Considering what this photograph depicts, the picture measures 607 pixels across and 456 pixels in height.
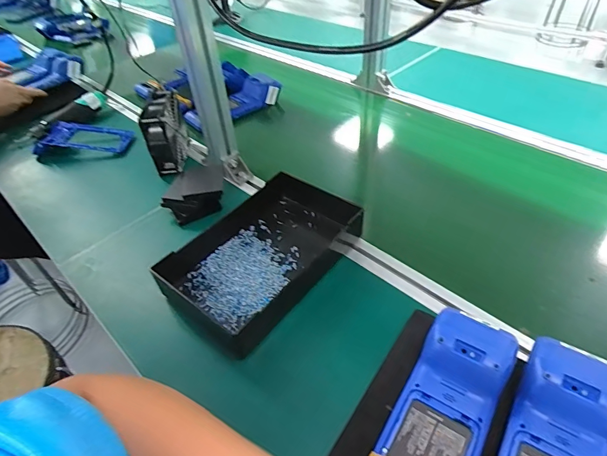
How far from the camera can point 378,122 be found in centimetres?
101.6

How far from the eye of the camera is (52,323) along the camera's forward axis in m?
1.286

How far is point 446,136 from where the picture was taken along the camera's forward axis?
107.9cm

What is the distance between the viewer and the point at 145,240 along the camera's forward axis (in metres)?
0.611

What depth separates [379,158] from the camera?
109.8cm

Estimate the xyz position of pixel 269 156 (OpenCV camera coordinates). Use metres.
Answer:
(-0.087, -0.185, 1.031)

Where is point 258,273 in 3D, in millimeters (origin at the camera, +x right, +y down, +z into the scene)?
(-61, 62, 543)

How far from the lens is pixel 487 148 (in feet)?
3.602

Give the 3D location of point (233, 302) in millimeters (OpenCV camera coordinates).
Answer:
(-90, 96, 509)

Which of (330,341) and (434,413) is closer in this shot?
(434,413)

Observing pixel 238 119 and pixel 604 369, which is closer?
pixel 604 369

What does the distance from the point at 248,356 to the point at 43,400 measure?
21.3 cm

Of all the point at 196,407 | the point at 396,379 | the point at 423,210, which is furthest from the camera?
the point at 423,210

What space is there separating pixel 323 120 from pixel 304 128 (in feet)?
0.174

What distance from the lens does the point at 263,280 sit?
53.4cm

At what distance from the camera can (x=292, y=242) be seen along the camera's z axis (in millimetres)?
585

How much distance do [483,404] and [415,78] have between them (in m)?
0.839

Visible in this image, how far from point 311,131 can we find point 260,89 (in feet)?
0.614

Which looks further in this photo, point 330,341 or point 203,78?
point 203,78

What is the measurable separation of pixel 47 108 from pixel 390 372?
88.9cm

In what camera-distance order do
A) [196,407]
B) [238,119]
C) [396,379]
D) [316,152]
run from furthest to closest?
[316,152] → [238,119] → [396,379] → [196,407]

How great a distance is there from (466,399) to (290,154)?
78.8cm

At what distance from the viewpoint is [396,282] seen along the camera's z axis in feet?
1.929
